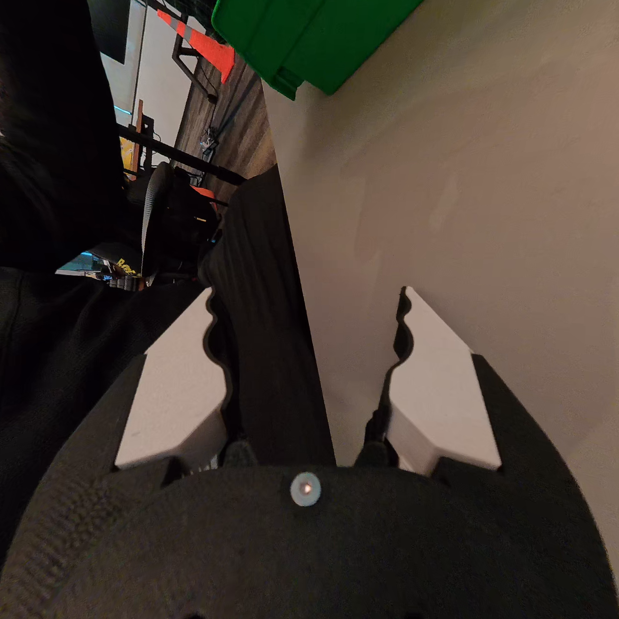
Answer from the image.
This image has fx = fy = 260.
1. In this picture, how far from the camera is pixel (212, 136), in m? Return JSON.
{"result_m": 2.993}
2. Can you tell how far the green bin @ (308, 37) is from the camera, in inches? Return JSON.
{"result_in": 7.0}
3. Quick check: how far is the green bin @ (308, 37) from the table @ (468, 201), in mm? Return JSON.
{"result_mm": 161}
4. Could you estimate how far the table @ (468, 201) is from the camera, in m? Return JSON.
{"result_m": 0.129}
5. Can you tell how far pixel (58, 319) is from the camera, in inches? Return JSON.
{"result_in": 11.2}
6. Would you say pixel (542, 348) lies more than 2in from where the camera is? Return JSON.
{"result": true}
